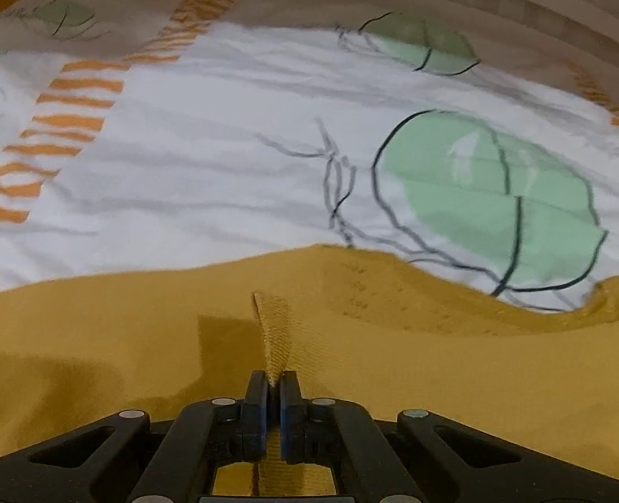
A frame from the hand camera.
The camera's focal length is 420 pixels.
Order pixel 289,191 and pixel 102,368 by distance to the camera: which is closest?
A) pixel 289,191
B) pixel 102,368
B) pixel 102,368
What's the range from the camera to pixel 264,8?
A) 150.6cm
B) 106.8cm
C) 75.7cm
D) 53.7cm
C) 75.7cm
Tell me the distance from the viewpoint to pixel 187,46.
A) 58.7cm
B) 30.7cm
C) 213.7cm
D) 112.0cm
A) 58.7cm
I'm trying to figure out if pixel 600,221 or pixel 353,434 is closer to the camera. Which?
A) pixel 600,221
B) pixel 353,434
B) pixel 353,434
